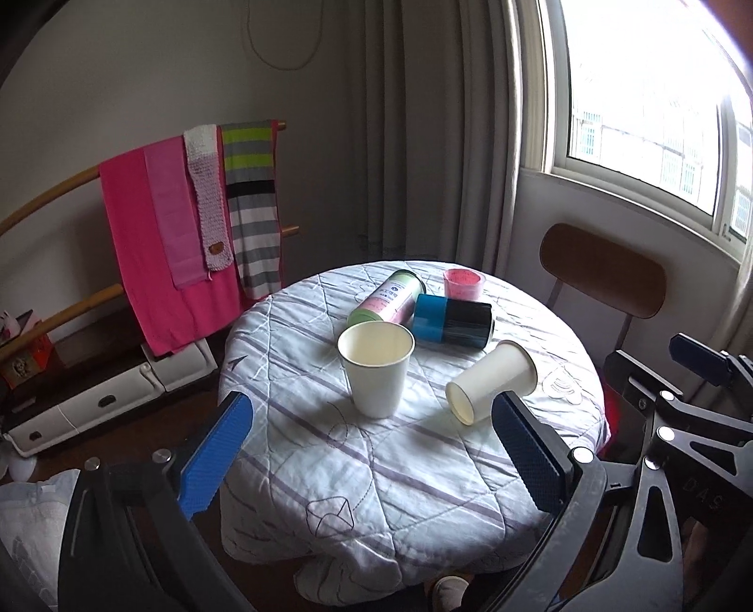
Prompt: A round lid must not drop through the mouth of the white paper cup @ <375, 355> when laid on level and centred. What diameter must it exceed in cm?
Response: 6.4 cm

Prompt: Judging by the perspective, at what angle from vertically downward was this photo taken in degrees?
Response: 58 deg

